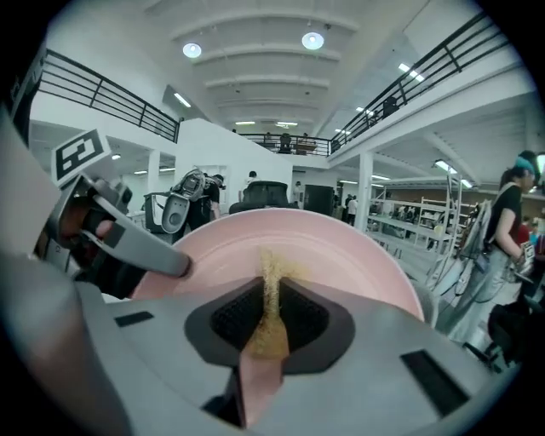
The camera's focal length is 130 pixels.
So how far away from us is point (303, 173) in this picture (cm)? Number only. 524.5
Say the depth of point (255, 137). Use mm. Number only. 4821
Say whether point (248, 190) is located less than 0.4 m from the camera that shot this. No.
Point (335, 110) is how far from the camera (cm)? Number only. 373.1
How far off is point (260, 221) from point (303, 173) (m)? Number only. 5.572
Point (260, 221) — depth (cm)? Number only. 12.5
